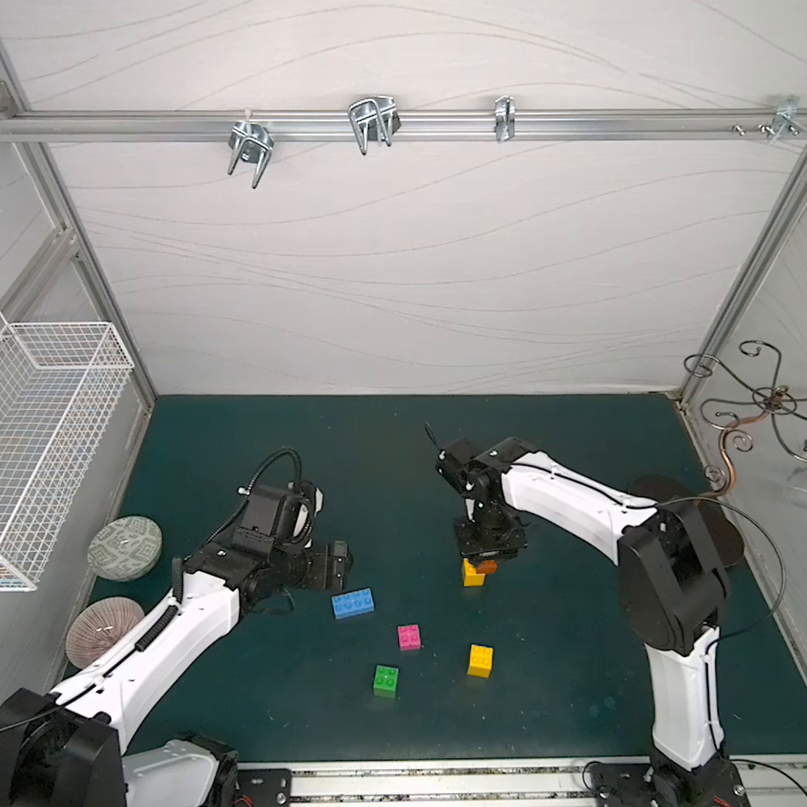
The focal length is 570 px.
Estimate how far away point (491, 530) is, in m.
0.794
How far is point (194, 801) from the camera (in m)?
0.616
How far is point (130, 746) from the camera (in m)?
0.458
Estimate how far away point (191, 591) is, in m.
0.556
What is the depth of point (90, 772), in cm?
39.7
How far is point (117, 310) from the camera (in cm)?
107.8
